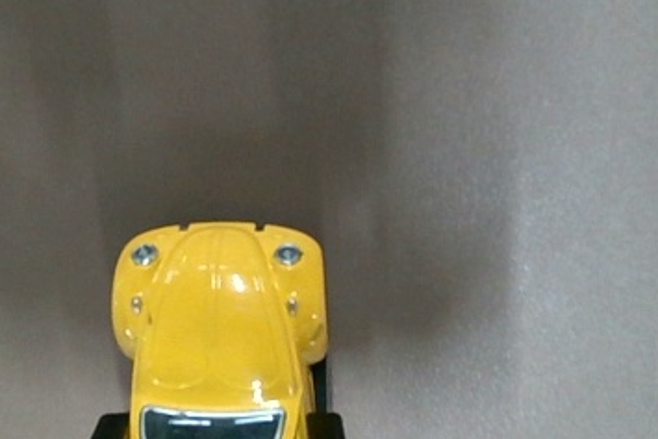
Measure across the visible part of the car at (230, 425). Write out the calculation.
True size ≈ 3.4 cm
Edges: (130, 425), (304, 425)
Size in pixels = 304 - 130 = 174 px
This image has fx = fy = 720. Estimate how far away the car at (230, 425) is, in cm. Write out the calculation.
Distance from the camera = focal length * true size / size in pixels = 720 * 3.4 / 174 = 14.1 cm
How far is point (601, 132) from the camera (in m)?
0.149
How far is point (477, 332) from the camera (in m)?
0.160
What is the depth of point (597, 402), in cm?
15.9
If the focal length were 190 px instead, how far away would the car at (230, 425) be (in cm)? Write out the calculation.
Distance from the camera = focal length * true size / size in pixels = 190 * 3.4 / 174 = 3.7 cm
